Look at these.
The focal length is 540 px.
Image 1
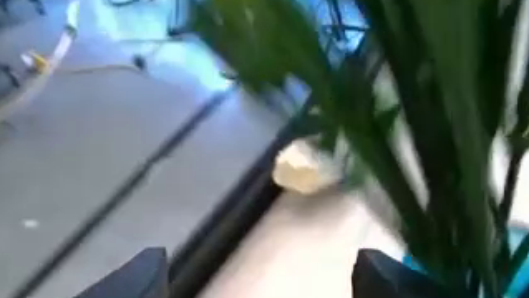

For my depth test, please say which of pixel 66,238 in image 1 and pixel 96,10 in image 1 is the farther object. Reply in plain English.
As for pixel 66,238 in image 1 and pixel 96,10 in image 1, the farther away is pixel 96,10 in image 1.
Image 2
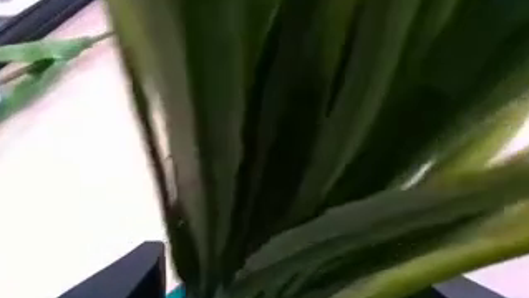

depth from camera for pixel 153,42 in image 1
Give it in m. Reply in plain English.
The distance between the lens and pixel 153,42 in image 1 is 2.59 m.
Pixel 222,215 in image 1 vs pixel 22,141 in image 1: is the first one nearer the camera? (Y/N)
Y
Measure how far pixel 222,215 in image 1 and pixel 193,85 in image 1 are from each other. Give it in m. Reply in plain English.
The Euclidean distance from pixel 222,215 in image 1 to pixel 193,85 in image 1 measures 1.91 m.
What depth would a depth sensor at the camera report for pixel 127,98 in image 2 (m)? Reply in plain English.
Relative to the camera, pixel 127,98 in image 2 sits at a depth of 0.38 m.
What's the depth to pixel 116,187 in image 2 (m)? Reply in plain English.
Looking through the camera, pixel 116,187 in image 2 is about 0.32 m away.
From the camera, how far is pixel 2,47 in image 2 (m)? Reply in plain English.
Relative to the camera, pixel 2,47 in image 2 sits at a depth of 0.38 m.
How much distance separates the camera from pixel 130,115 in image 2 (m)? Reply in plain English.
The range from the camera to pixel 130,115 in image 2 is 0.37 m.
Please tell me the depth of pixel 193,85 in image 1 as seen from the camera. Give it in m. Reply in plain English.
The picture puts pixel 193,85 in image 1 at a depth of 2.19 m.
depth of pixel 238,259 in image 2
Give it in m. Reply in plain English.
As far as I can tell, pixel 238,259 in image 2 is 0.08 m from the camera.
